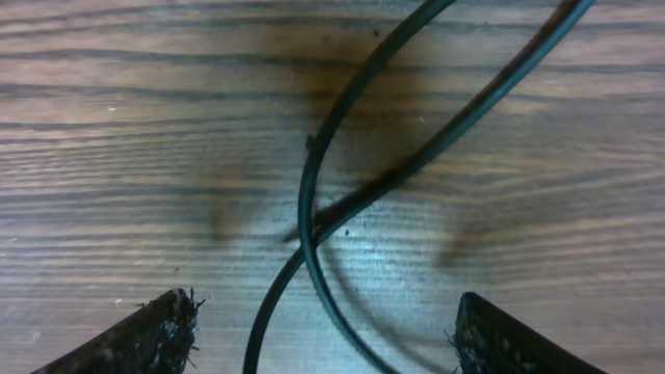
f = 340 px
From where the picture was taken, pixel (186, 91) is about 3.7 inches away.
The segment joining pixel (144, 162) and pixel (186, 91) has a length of 1.0 inches.
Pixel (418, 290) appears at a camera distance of 4.5 inches.
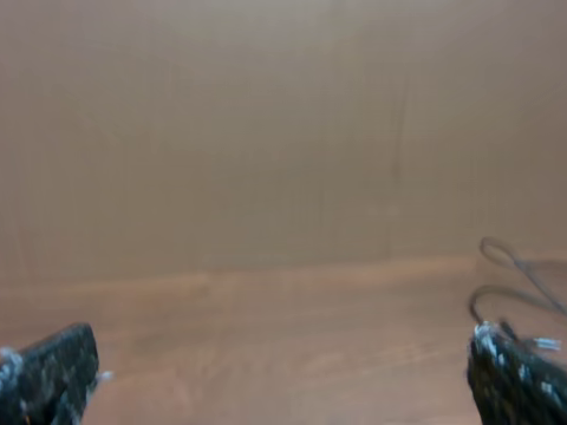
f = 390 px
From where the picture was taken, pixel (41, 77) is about 23.9 inches away.
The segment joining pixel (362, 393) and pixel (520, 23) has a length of 26.2 inches.
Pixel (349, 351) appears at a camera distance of 21.7 inches.
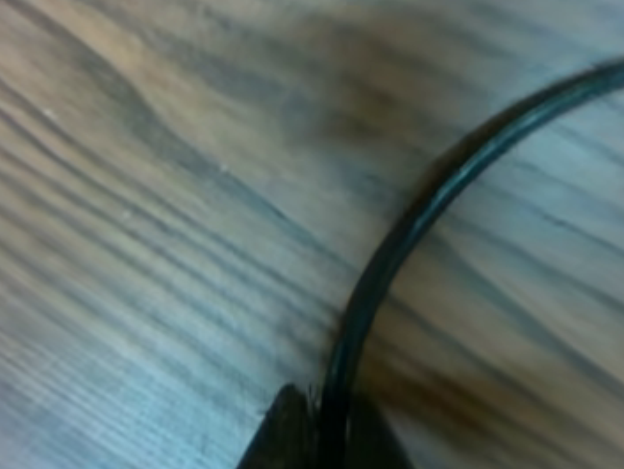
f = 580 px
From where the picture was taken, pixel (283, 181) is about 4.1 inches away.
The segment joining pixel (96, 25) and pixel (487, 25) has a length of 2.8 inches.
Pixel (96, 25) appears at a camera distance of 4.1 inches.
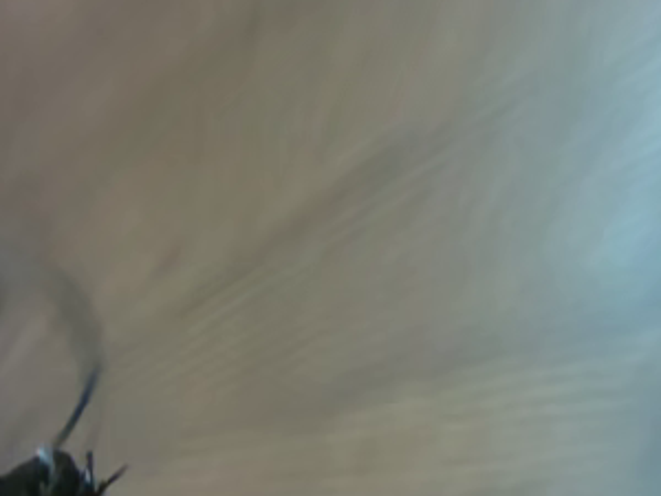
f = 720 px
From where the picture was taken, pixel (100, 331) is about 19.5 inches away.
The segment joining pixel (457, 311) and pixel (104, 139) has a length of 10.1 inches.
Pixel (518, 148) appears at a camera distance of 12.1 inches.
